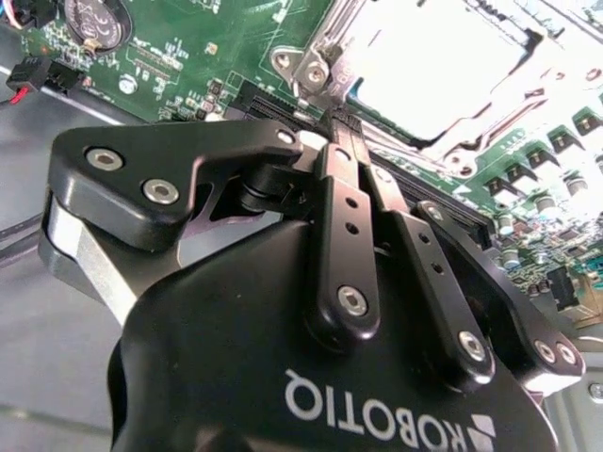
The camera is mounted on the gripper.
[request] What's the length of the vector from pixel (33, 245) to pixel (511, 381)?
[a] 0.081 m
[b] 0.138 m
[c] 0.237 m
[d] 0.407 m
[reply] b
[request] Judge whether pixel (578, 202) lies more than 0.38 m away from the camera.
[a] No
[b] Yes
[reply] a
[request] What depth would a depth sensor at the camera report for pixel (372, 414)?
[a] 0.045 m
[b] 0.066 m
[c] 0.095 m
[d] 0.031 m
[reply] b
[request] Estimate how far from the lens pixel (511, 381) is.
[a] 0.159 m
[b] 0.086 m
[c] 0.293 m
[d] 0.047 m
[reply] b
